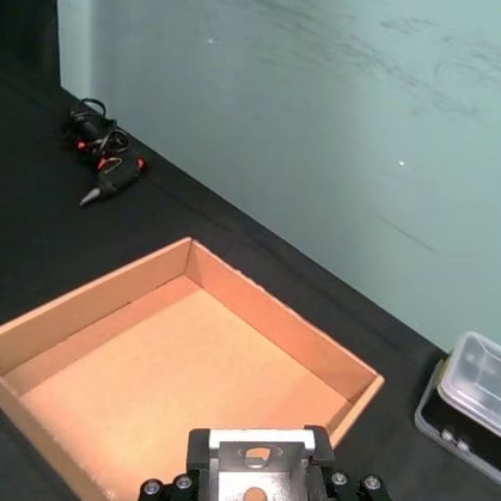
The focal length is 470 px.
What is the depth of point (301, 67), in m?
0.717
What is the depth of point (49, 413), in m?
0.304
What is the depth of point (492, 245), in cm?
63.3
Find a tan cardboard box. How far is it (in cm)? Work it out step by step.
Pixel: (167, 347)
Edge pixels: (36, 446), (304, 320)
Apparent size = √((304 − 36)² + (446 − 320)²) = 296 px
Physical size ≈ 21.3 cm
Distance = focal length × physical size ÷ apparent size = 470 × 21.3 ÷ 296 = 33.8 cm
